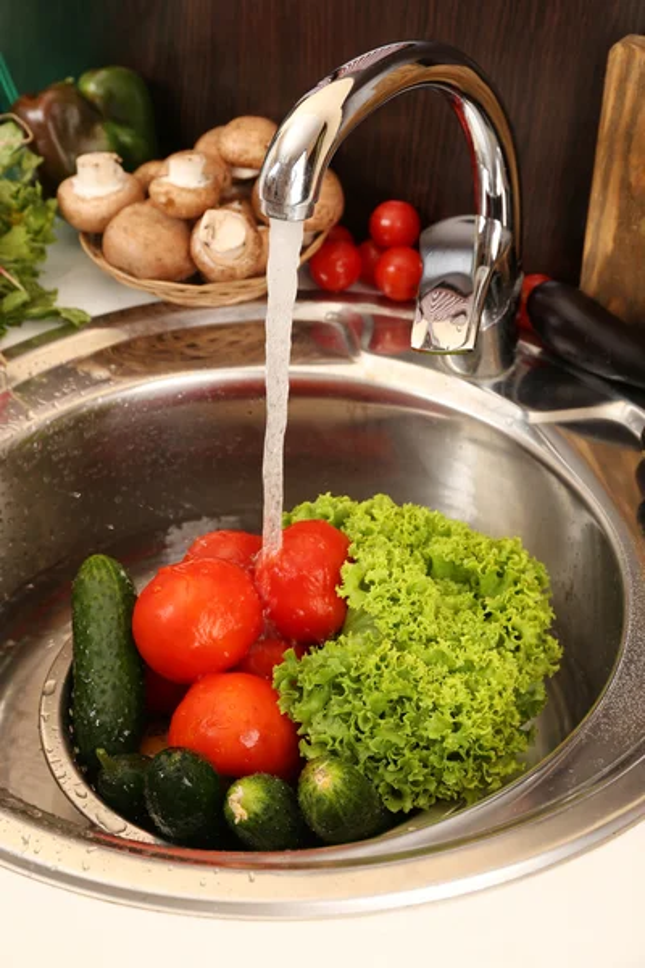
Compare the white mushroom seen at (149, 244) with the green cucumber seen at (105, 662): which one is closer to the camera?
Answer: the green cucumber
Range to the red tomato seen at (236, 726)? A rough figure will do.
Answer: 0.99 meters
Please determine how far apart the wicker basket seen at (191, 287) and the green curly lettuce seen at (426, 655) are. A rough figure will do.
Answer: 0.36 meters
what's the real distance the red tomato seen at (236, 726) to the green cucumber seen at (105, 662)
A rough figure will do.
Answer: 0.10 meters
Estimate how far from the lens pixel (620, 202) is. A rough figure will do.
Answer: 1.17 meters
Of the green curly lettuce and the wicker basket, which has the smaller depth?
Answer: the green curly lettuce
